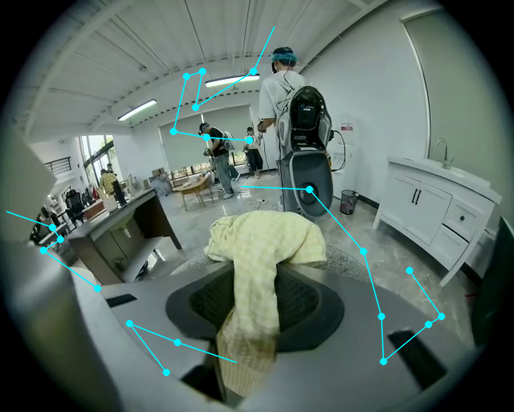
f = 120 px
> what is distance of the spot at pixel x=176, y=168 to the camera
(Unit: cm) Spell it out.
three hundred eighty-three centimetres
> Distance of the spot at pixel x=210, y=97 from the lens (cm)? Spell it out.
two hundred ninety-six centimetres
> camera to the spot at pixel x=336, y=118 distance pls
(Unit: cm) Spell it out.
one hundred thirty-four centimetres
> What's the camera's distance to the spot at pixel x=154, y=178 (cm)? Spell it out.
three hundred thirty-three centimetres
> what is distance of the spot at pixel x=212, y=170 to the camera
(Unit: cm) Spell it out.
three hundred seventy-two centimetres
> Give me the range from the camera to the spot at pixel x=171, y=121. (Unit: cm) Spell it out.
three hundred twelve centimetres
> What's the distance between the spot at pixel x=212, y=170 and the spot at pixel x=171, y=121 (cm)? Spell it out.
two hundred thirty-two centimetres
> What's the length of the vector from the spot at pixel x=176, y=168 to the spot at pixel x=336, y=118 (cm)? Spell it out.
four hundred seventy-five centimetres
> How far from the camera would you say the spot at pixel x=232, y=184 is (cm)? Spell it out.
three hundred thirty-six centimetres
